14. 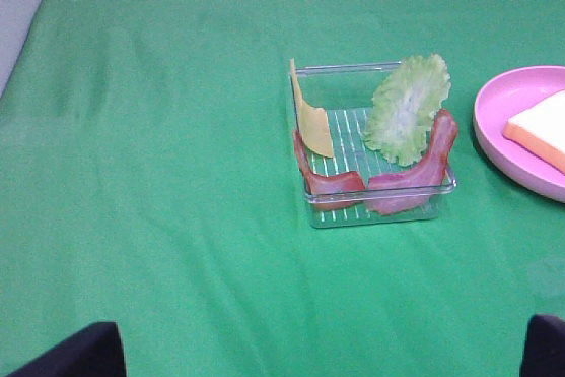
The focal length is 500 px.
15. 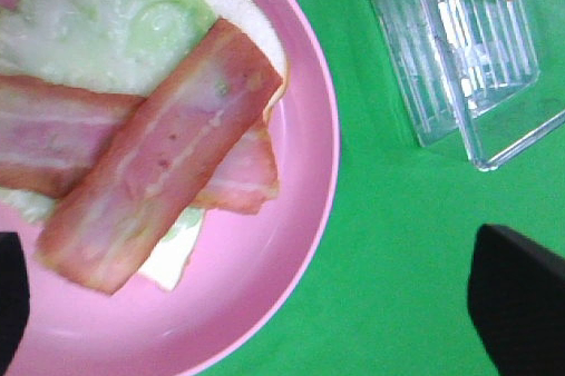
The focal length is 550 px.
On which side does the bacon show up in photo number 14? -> right
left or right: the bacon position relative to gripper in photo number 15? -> left
